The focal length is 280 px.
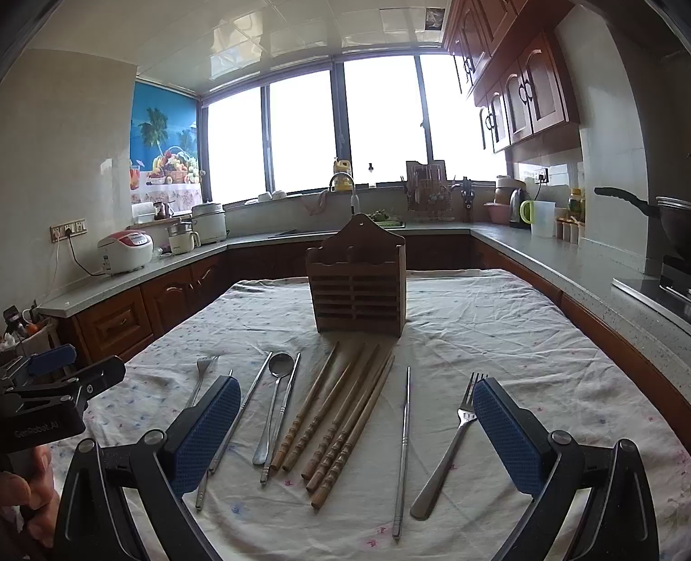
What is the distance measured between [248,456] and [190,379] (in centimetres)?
18.2

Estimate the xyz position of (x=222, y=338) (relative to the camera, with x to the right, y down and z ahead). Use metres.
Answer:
(-0.220, 0.102, 0.461)

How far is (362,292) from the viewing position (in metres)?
0.426

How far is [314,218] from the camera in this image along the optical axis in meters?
2.056

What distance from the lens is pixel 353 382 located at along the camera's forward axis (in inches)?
12.66

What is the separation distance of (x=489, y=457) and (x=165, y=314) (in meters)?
1.379

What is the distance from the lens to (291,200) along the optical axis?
6.819 feet

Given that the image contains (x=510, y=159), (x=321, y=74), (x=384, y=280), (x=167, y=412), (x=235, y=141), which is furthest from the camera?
(x=235, y=141)

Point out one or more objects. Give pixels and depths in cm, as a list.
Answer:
- spoon (271, 404): 28.9 cm
- steel fork (198, 376): 34.6 cm
- slatted wooden utensil holder (358, 290): 42.8 cm

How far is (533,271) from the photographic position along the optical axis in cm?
61.1

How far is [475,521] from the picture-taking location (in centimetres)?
12.6

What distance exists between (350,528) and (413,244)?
1.385 m

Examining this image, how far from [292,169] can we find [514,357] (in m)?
2.274

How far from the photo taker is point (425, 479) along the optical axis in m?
0.176

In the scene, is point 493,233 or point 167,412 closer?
point 167,412

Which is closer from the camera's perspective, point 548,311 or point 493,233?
point 548,311

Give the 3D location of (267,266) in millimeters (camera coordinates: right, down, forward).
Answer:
(-462, -84, 1636)

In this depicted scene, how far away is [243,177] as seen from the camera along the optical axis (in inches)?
90.67
